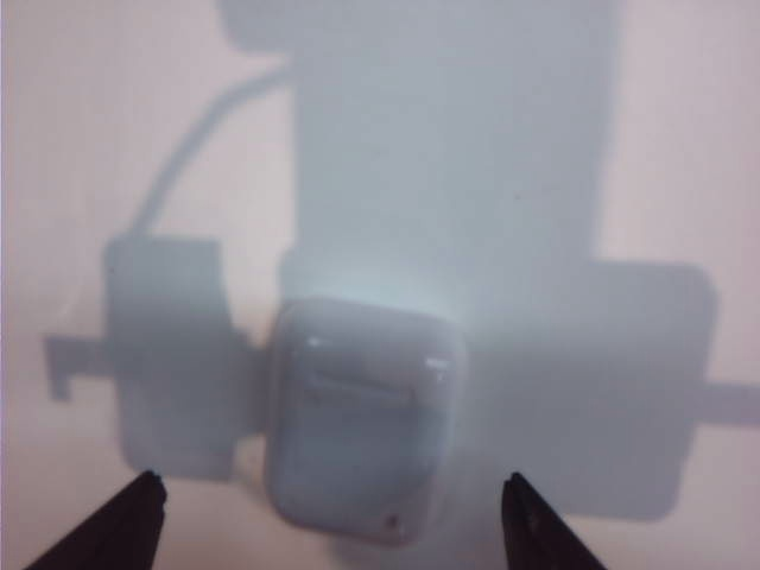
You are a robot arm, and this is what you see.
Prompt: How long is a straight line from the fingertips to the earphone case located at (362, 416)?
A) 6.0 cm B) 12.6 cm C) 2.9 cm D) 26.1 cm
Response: C)

